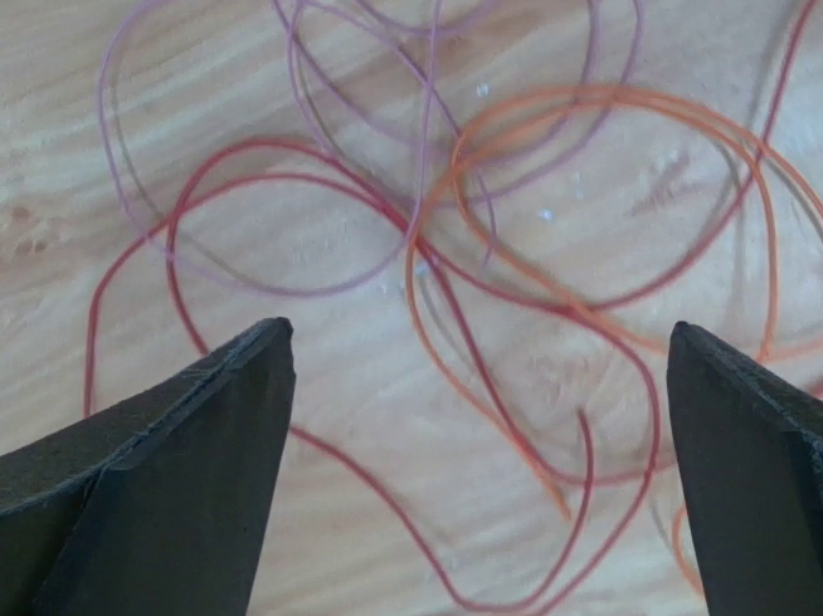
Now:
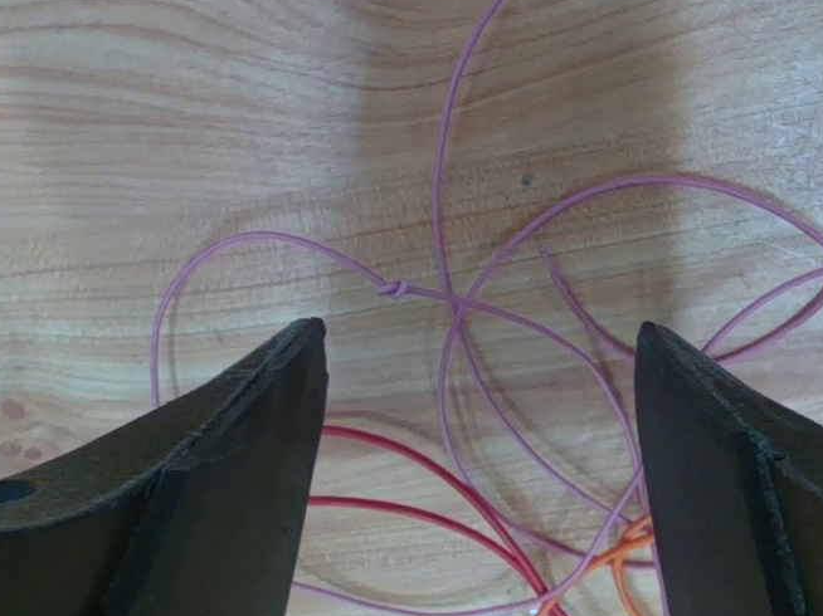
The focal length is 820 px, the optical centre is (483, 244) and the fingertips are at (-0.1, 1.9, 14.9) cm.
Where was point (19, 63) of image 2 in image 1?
out of view
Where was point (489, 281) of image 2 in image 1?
[309, 4]
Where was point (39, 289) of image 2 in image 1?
[23, 110]
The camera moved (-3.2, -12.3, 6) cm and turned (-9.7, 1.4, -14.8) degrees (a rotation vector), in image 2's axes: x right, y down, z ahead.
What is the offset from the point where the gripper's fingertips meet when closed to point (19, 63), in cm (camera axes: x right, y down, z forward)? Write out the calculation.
In image 1: out of view, so can't triangulate
Estimated depth ~ 14.7 cm
Right of the camera = (x - centre x) * depth / focal length = (19 - 483) * 14.7 / 820 = -8.3 cm
Down from the camera = (y - centre y) * depth / focal length = (63 - 244) * 14.7 / 820 = -3.2 cm
Offset = (right, down, depth) - fingertips = (-8.3, -3.2, 14.7) - (-0.1, 1.9, 14.9) = (-8.2, -5.1, -0.2) cm
Between the fingers? no
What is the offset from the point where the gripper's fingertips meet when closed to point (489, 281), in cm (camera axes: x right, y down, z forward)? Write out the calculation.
In image 1: (309, 4)
Lens distortion: small
With the camera's turn undone = (309, 4) rotated by (9.7, -1.4, 14.8) degrees = (366, -200)
Disparity in y = -200 - 281 = -481 px
Pixels from centre = -200 - 244 = -444 px
Depth = (focal length * move down - pixels from centre * move ahead) / disparity = (820 * (-12.3) - (-444) * 6) / (-481) = (-10086 - (-2664)) / (-481) = -7422 / (-481) = 15.4 cm
Right of the camera = (x - centre x) * depth / focal length = (489 - 483) * 15.4 / 820 = 0.1 cm
Down from the camera = (y - centre y) * depth / focal length = (281 - 244) * 15.4 / 820 = 0.7 cm
Offset = (right, down, depth) - fingertips = (0.1, 0.7, 15.4) - (-0.1, 1.9, 14.9) = (0.2, -1.2, 0.5) cm
Between the fingers? maybe
